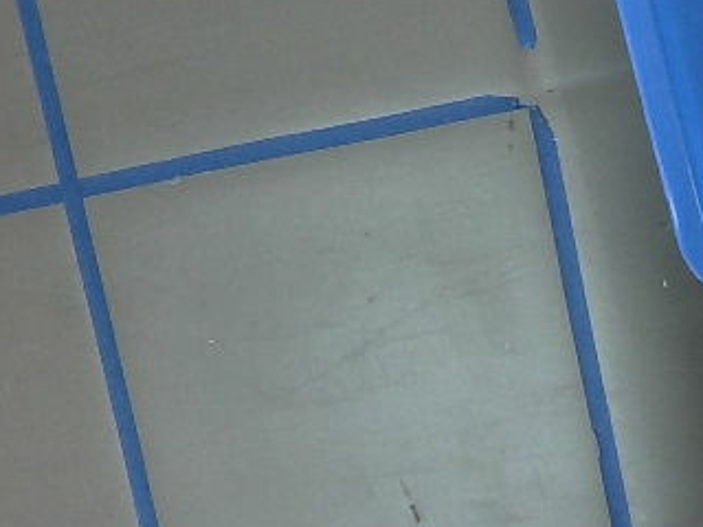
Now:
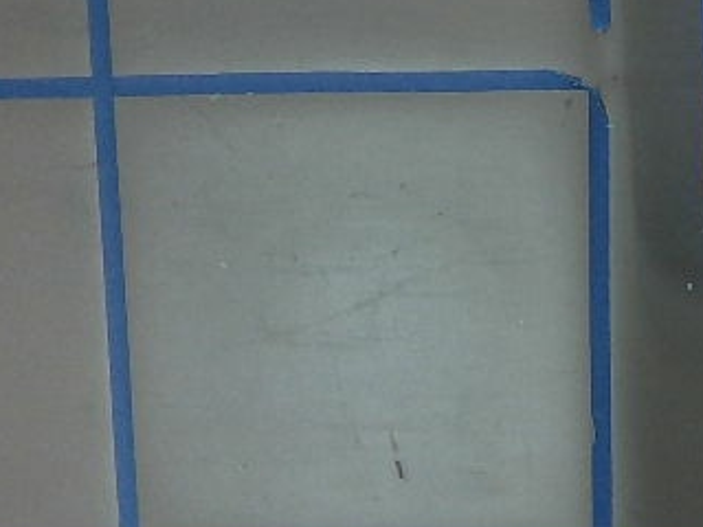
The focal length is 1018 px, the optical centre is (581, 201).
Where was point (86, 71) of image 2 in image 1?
[53, 178]
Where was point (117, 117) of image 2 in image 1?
[89, 217]
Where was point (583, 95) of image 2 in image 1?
[523, 114]
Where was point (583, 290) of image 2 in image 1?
[560, 306]
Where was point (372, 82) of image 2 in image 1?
[319, 139]
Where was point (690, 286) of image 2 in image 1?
[665, 283]
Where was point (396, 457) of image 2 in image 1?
[410, 501]
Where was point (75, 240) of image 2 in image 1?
[71, 341]
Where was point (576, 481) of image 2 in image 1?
[590, 497]
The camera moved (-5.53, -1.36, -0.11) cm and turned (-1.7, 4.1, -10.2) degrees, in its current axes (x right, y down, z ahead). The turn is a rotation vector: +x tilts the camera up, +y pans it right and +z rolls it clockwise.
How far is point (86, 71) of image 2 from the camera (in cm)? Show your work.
In image 1: (53, 178)
Lens distortion: small
Corrected for the turn = (53, 178) rotated by (1.7, -4.1, 10.2) degrees = (-28, 42)
Parallax in x = -28 − 86 = -114 px
Pixels from centre = -28 − 581 = -609 px
Depth = (focal length × move right − pixels from centre × move ahead) / parallax = (1018 × (-5.53) − (-609) × (-0.11)) / (-114) = (-5629.54 − 66.99) / (-114) = -5696.53 / (-114) = 50.0 cm
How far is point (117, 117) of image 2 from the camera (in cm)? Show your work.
In image 1: (89, 217)
Lens distortion: small
Corrected for the turn = (89, 217) rotated by (1.7, -4.1, 10.2) degrees = (3, 89)
Parallax in x = 3 − 117 = -114 px
Pixels from centre = 3 − 581 = -578 px
Depth = (focal length × move right − pixels from centre × move ahead) / parallax = (1018 × (-5.53) − (-578) × (-0.11)) / (-114) = (-5629.54 − 63.58) / (-114) = -5693.12 / (-114) = 49.9 cm
